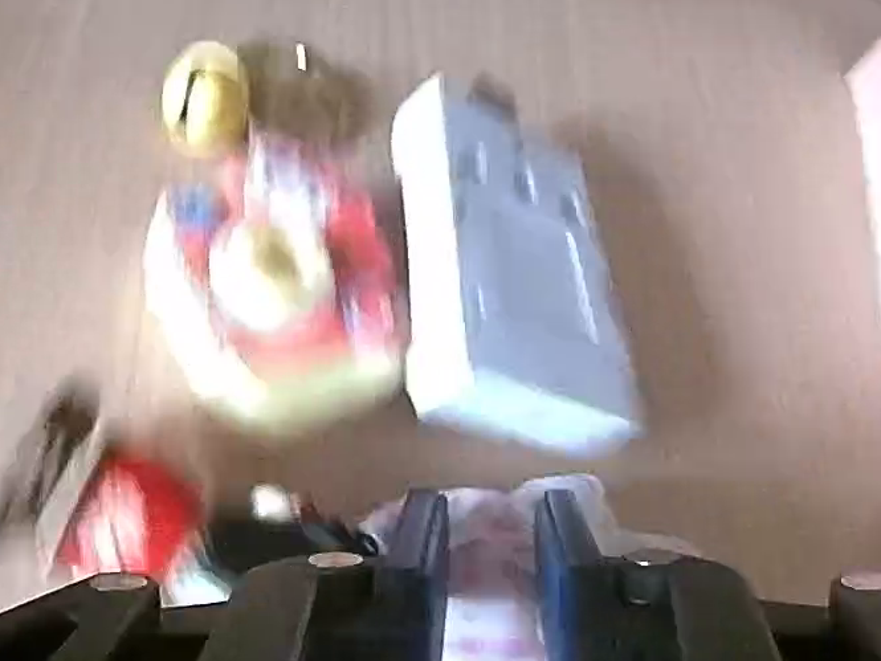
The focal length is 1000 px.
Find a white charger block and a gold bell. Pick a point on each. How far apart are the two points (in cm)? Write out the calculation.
White charger block: pixel (513, 273), depth: about 20.8 cm
Gold bell: pixel (204, 97), depth: about 21.8 cm
Offset across the image: about 8.1 cm
Depth offset = 21.8 - 20.8 = 1.0 cm
Straight-line distance = sqrt(offset across the image^2 + depth offset^2) = sqrt(8.1^2 + 1.0^2) = 8.2 cm
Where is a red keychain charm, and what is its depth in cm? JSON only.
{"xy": [122, 525], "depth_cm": 15.1}
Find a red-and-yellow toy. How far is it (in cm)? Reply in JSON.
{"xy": [284, 273], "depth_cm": 19.0}
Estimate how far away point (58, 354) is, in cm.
18.4
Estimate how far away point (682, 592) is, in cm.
9.1
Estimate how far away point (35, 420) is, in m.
0.17
